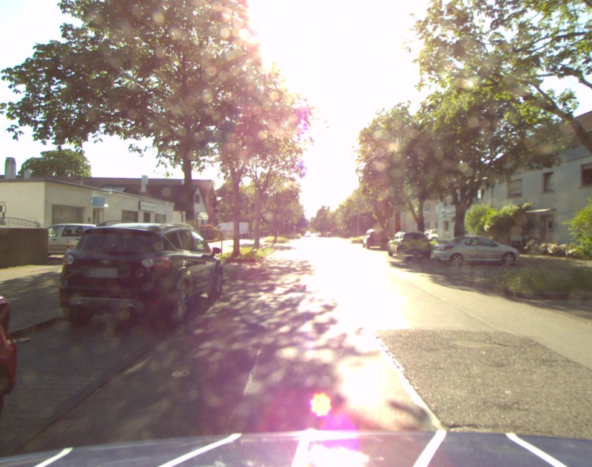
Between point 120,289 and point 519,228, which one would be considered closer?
point 120,289

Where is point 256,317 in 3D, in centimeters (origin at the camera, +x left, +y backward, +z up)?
(76, -771, -163)

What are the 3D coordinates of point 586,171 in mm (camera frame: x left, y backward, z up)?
(-17519, -23535, 3782)

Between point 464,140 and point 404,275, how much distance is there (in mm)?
6455

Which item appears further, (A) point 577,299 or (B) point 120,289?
(A) point 577,299

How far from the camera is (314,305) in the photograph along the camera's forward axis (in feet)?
28.8

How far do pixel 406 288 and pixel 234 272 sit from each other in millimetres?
6113

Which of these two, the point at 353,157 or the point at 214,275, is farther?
the point at 353,157

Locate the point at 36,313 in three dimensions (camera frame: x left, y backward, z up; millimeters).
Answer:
(3663, -5757, -1140)

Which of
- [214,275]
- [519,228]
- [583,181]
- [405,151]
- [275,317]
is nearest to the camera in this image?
[275,317]

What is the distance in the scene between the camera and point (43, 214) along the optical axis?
724 inches

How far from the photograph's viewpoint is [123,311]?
5754mm

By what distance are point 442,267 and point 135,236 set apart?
50.5 ft

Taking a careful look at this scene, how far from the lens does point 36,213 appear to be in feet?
60.4

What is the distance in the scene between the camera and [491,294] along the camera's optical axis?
1084cm

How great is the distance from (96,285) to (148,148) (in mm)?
10187

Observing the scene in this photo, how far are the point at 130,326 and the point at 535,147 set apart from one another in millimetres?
21439

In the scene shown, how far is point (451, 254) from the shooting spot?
57.5 ft

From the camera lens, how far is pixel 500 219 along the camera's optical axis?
92.1ft

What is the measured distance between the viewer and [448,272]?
1620cm

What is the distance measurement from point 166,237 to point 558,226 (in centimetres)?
2717

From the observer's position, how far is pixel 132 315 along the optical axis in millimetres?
5740

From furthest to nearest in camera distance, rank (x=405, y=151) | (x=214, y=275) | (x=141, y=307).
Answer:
(x=405, y=151) > (x=214, y=275) > (x=141, y=307)
